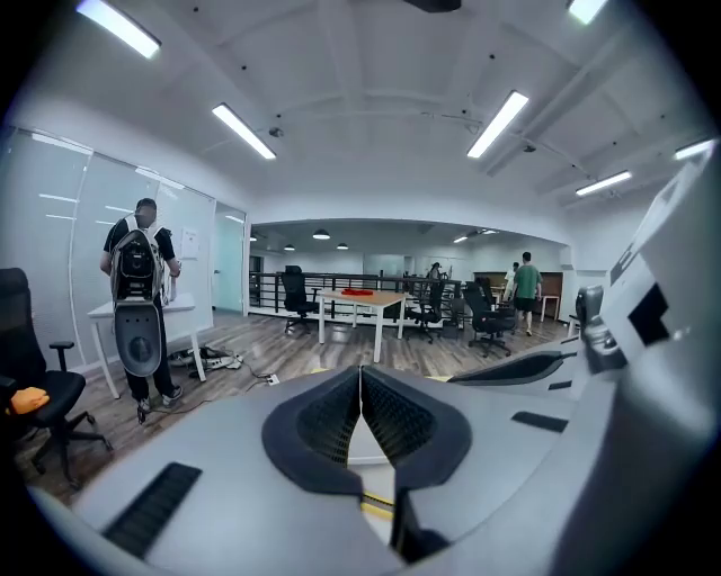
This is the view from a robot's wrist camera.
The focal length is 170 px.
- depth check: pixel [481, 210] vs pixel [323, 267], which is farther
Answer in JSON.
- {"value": "pixel [323, 267]"}
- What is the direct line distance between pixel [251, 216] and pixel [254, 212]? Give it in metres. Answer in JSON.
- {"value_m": 0.12}
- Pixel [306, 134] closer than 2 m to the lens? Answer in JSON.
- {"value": false}
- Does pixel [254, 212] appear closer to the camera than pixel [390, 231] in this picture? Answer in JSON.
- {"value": true}
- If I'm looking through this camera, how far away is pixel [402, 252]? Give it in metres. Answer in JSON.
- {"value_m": 5.08}
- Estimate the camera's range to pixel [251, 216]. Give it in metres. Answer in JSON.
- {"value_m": 3.63}
